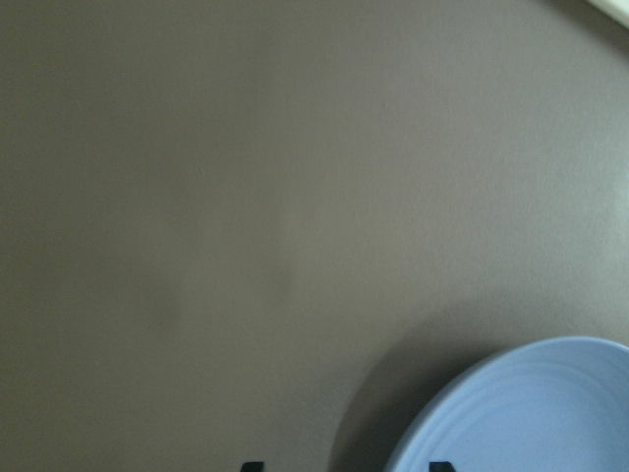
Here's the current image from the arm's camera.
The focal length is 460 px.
- Not the pixel distance, the real one: how far is point <545, 356> from point <353, 41>? Give it in centimeters.
- 19.5cm.
- Not the pixel distance, the real one: how far is point <397, 230> from point <600, 281>? Give it in centimeters.
- 14.0cm.
- Not the pixel distance, the real one: how far is point <95, 190> from point <13, 68>? Give it in centimeters.
- 5.7cm.
- Looking at this photo, what's the depth of point <353, 41>? Give it in centimeters.
- 22.4cm.
